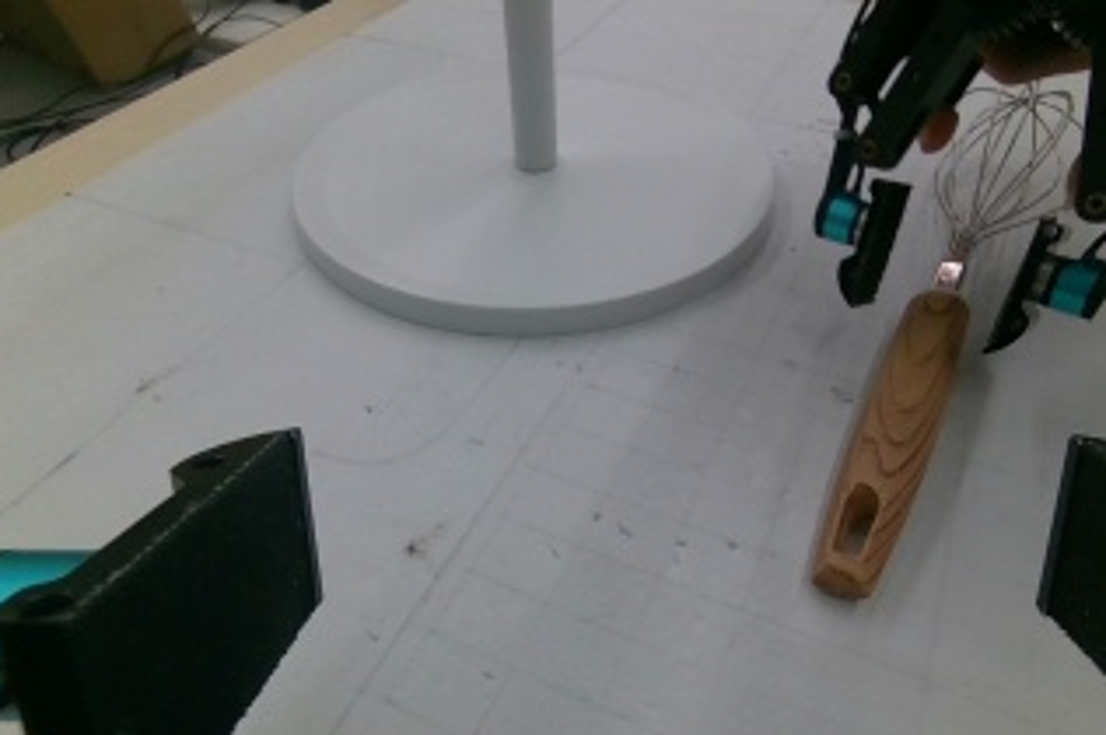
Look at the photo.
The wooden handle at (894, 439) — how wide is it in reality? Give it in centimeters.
Roughly 2.1 centimeters.
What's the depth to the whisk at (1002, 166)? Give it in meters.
Roughly 0.369 meters.
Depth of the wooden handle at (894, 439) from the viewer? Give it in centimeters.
Roughly 21.8 centimeters.
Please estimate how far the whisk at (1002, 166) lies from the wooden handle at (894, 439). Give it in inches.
Roughly 9.0 inches.
